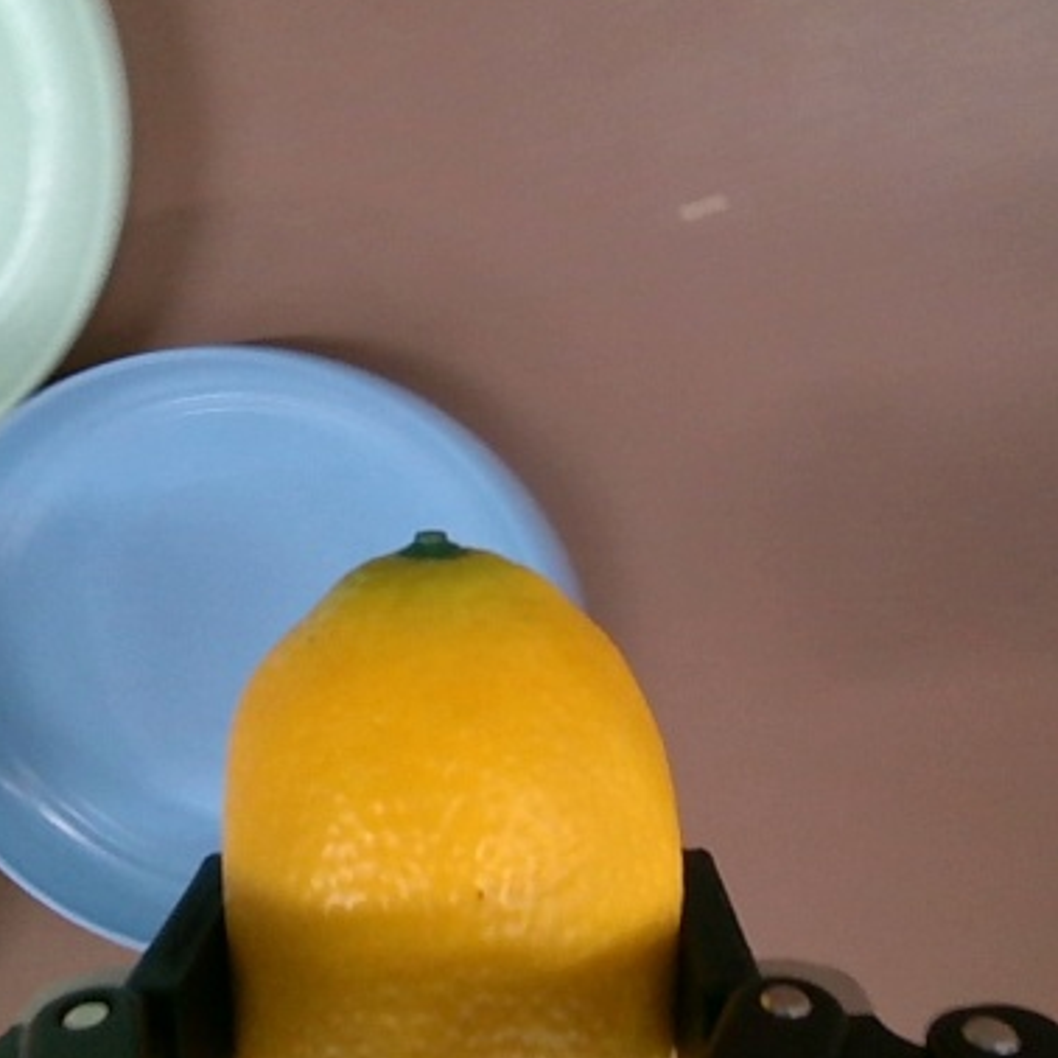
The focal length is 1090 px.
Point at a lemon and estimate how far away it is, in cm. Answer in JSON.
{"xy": [452, 818], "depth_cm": 12.6}
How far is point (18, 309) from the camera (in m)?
0.289
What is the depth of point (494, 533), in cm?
30.5
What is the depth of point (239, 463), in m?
0.302
